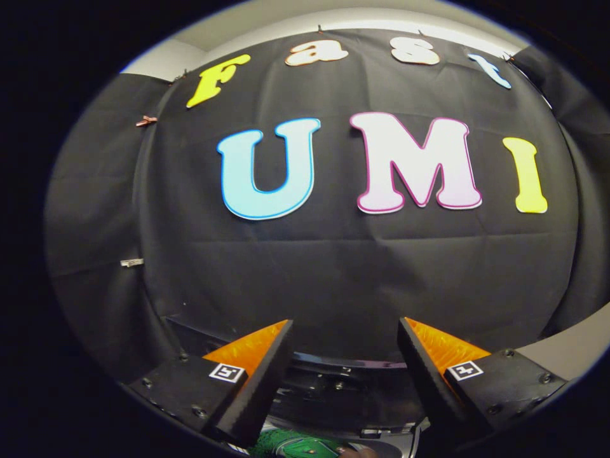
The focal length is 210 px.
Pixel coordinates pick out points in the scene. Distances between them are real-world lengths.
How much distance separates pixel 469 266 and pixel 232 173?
2.399ft

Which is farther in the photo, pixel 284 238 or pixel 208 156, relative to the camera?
pixel 208 156

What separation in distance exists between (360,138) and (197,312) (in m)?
0.845

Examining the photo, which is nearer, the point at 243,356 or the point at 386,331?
the point at 243,356

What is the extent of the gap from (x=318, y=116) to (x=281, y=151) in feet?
0.501

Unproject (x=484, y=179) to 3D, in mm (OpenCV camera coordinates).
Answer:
(473, -166, 393)

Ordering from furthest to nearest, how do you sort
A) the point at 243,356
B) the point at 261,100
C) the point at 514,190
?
the point at 261,100 → the point at 514,190 → the point at 243,356

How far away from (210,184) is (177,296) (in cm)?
50.3

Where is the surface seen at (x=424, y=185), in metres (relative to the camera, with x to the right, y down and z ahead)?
(0.292, -0.130, 0.446)

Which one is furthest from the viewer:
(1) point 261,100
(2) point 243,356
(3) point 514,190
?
(1) point 261,100

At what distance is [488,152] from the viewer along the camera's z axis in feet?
1.244

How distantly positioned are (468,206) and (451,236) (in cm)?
10.7

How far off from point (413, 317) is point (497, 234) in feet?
1.185

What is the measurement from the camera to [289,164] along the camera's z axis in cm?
53.2

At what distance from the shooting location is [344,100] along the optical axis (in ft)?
1.603

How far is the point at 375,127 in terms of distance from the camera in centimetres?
47.0

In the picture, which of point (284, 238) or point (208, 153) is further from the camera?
point (208, 153)

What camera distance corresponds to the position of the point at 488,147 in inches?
14.84

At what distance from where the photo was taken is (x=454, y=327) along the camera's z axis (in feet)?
1.367

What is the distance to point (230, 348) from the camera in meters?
0.099

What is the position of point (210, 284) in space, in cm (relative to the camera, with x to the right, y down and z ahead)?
(-31.9, 19.7, 61.4)

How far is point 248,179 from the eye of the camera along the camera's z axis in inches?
22.18

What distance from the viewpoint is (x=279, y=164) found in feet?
1.771
